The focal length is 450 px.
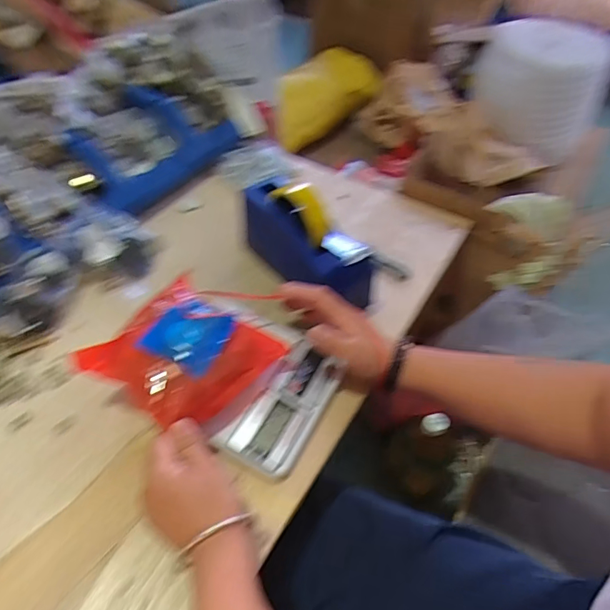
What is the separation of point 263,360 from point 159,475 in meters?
0.143

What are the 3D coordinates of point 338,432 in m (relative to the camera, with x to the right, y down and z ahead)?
(0.034, 0.129, 0.460)

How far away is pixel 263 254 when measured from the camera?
634 mm

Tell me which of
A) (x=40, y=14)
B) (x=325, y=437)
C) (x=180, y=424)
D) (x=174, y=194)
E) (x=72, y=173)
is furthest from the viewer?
(x=40, y=14)

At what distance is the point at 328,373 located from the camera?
1.629 feet

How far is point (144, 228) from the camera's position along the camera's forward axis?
0.623 metres

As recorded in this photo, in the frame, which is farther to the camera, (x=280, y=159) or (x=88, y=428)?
(x=280, y=159)

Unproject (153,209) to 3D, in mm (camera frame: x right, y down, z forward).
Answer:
(-216, -135, 644)

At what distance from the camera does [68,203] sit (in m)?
0.589

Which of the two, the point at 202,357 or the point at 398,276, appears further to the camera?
the point at 398,276

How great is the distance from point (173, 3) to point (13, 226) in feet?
4.524

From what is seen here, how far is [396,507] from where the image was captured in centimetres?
52.1

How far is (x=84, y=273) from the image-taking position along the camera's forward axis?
577 mm

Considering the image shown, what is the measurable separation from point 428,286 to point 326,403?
9.91 inches

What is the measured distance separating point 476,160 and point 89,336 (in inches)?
36.76

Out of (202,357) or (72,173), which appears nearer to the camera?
(202,357)

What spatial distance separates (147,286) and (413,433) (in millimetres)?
480

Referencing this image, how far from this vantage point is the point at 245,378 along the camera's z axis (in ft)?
1.443

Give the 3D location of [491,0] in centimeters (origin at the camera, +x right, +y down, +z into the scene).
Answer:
(77.0, -126.1, 187.6)

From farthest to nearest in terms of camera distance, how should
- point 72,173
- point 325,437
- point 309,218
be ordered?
point 72,173
point 309,218
point 325,437

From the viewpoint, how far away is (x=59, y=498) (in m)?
0.422

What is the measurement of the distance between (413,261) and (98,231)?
1.430 ft

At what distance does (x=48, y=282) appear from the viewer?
1.809 ft
